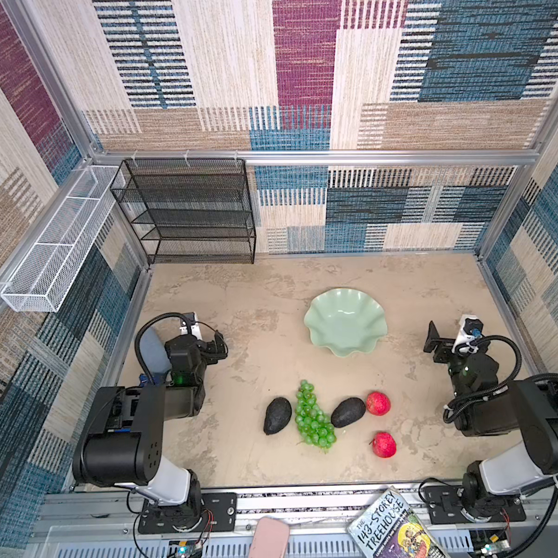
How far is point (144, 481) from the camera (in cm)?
45.9
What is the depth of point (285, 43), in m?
0.76
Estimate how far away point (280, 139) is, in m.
0.94
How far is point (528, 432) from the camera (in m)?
0.50
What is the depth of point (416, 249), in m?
1.27
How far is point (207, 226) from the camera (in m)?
1.17
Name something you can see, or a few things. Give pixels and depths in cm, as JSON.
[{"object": "pink phone", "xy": [271, 537], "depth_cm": 70.1}, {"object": "treehouse book", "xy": [389, 528], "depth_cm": 70.9}, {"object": "black wire shelf rack", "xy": [182, 210], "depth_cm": 112.5}]
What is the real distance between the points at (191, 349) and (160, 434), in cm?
25.5
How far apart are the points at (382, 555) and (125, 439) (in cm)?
54.8
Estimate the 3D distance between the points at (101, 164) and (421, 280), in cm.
101.0
